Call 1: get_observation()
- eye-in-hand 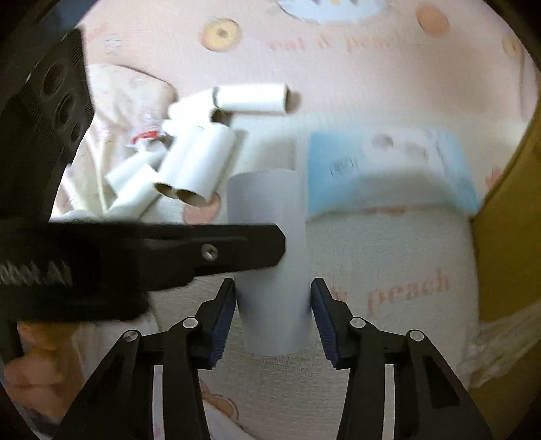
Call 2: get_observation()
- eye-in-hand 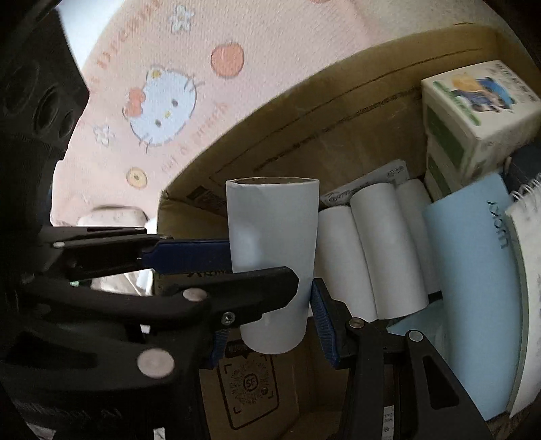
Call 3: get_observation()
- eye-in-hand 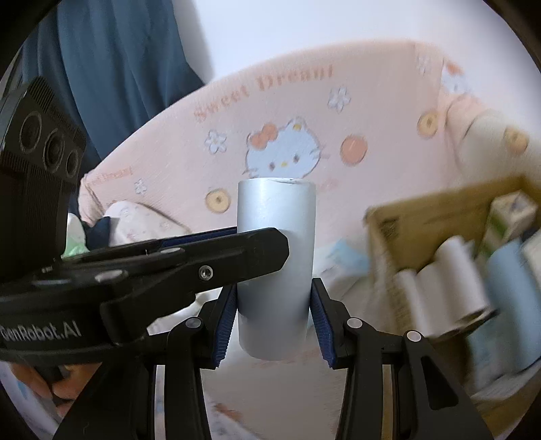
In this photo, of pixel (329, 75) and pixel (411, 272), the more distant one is pixel (329, 75).
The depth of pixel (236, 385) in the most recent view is 28 centimetres.
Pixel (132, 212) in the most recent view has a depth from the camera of 54 centimetres.
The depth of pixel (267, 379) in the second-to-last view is 16 centimetres.
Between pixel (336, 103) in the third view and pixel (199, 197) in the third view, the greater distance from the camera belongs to pixel (199, 197) in the third view.
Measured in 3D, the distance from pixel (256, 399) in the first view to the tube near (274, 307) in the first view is 11 centimetres.
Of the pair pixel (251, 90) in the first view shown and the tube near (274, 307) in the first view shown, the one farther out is pixel (251, 90) in the first view shown.
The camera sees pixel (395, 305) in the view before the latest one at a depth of 13 centimetres.
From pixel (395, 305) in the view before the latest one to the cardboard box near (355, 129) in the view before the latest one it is 13 centimetres.
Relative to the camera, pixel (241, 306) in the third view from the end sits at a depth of 11 centimetres.
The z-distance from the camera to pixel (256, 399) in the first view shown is 13 centimetres.
